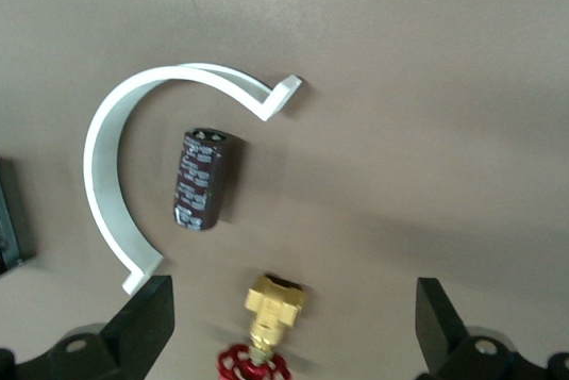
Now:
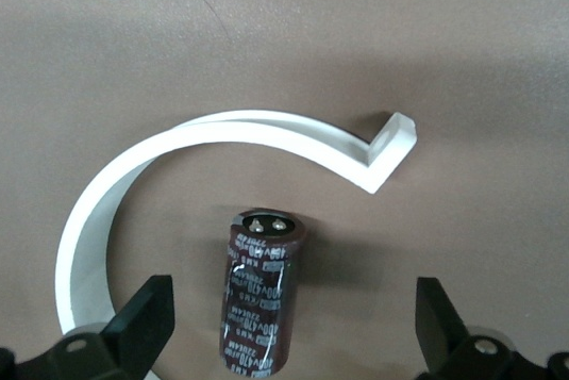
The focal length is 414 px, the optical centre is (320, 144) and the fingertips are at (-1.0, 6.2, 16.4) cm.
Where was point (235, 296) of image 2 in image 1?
[182, 175]
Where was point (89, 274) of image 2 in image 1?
[105, 154]
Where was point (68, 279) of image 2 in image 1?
[91, 154]
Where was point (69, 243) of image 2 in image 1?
[93, 132]
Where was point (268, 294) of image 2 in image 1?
[200, 175]
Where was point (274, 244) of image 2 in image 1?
[206, 145]
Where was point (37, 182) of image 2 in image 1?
[82, 96]
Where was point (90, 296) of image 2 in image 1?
[104, 168]
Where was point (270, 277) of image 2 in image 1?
[202, 165]
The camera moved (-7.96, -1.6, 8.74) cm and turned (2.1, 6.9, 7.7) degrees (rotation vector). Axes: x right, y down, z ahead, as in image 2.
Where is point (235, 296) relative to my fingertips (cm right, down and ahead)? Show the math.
Same point in image 1: (182, 175)
Lens distortion: small
With the camera's turn undone = (182, 175) rotated by (-2.1, -6.9, -7.7) degrees = (130, 215)
Disparity in x = 130 - 235 = -105 px
Pixels from centre = 130 - 320 = -190 px
Depth = (focal length * move right - pixels from centre * move ahead) / disparity = (414 * (-7.96) - (-190) * 8.74) / (-105) = (-3295.44 - (-1660.6)) / (-105) = -1634.84 / (-105) = 15.6 cm
Right of the camera = (x - centre x) * depth / focal length = (235 - 320) * 15.6 / 414 = -3.2 cm
Down from the camera = (y - centre y) * depth / focal length = (296 - 144) * 15.6 / 414 = 5.7 cm
From the fingertips = (right, down, depth) - fingertips = (-3.2, 5.7, 15.6) - (-1.0, 6.2, 16.4) = (-2.2, -0.5, -0.8) cm
Between the fingers? maybe
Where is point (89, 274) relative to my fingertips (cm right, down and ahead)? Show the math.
Same point in image 1: (105, 154)
Lens distortion: small
With the camera's turn undone = (105, 154) rotated by (-2.1, -6.9, -7.7) degrees = (41, 205)
Disparity in y = 205 - 274 = -69 px
Pixels from centre = 205 - 144 = 61 px
Depth = (focal length * move down - pixels from centre * move ahead) / disparity = (414 * (-1.6) - 61 * 8.74) / (-69) = (-662.4 - 533.14) / (-69) = -1195.54 / (-69) = 17.3 cm
Right of the camera = (x - centre x) * depth / focal length = (89 - 320) * 17.3 / 414 = -9.7 cm
Down from the camera = (y - centre y) * depth / focal length = (274 - 144) * 17.3 / 414 = 5.4 cm
From the fingertips = (right, down, depth) - fingertips = (-9.7, 5.4, 17.3) - (-1.0, 6.2, 16.4) = (-8.7, -0.8, 0.9) cm
Between the fingers? no
